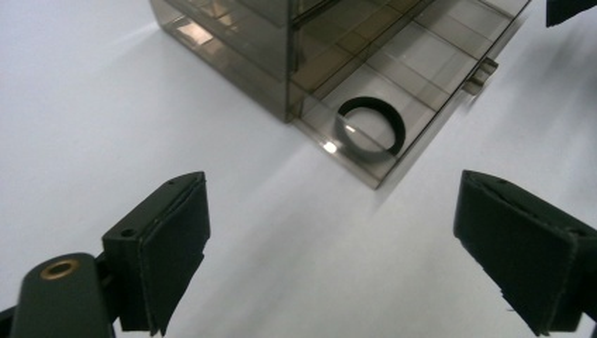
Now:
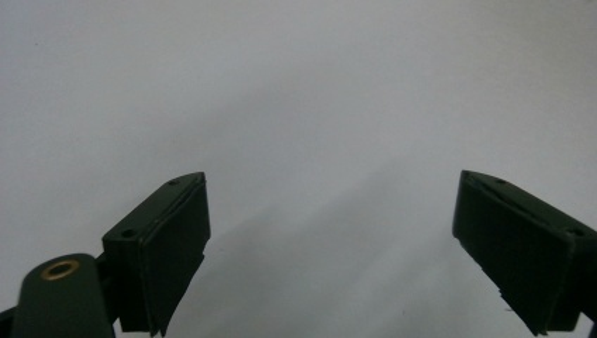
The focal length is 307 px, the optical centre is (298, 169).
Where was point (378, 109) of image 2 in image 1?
out of view
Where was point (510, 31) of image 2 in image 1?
[275, 293]
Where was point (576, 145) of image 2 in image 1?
out of view
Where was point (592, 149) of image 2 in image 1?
out of view
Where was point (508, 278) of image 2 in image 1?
on the gripper
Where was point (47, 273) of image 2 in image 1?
on the gripper
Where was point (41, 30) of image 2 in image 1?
out of view
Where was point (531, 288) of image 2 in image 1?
on the gripper
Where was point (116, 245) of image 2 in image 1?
on the gripper
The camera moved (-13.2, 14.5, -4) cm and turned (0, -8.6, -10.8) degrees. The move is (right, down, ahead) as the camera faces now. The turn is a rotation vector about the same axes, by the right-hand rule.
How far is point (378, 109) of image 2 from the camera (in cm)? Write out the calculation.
Same point in image 1: out of view, so can't triangulate
Depth by eye ≈ 15.7 cm
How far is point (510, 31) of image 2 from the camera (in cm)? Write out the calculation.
Same point in image 1: (275, 293)
Lens distortion: small
Corrected for the turn = (275, 293) rotated by (0, 8.6, 10.8) degrees = (298, 290)
Parallax in y = 290 − 31 = 259 px
Pixels from centre = 290 − 169 = 121 px
Depth = (focal length × move down − pixels from centre × move ahead) ÷ parallax = (307 × 14.5 − 121 × (-4)) ÷ 259 = (4451.5 − (-484)) ÷ 259 = 4935.5 ÷ 259 = 19.1 cm
